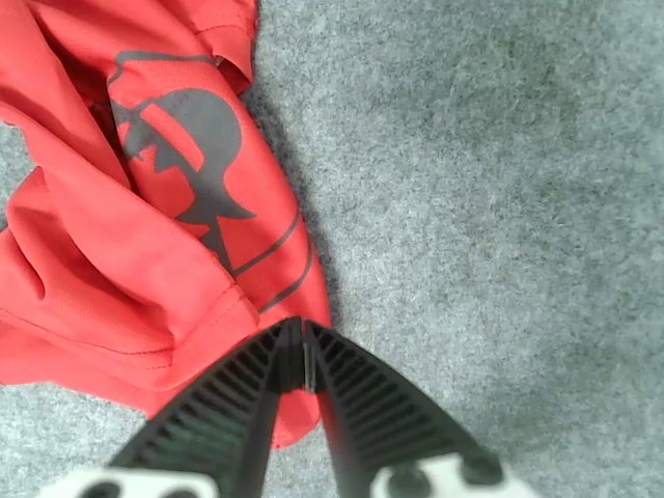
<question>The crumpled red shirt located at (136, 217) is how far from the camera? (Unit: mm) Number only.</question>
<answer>184</answer>
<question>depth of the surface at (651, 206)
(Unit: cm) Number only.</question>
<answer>22.0</answer>
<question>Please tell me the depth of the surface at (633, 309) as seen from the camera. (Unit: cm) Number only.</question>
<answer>23.2</answer>
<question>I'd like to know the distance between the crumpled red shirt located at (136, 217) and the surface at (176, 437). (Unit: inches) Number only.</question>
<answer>4.7</answer>
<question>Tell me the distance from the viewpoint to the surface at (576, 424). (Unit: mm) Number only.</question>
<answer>249</answer>
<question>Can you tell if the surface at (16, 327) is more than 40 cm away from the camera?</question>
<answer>no</answer>
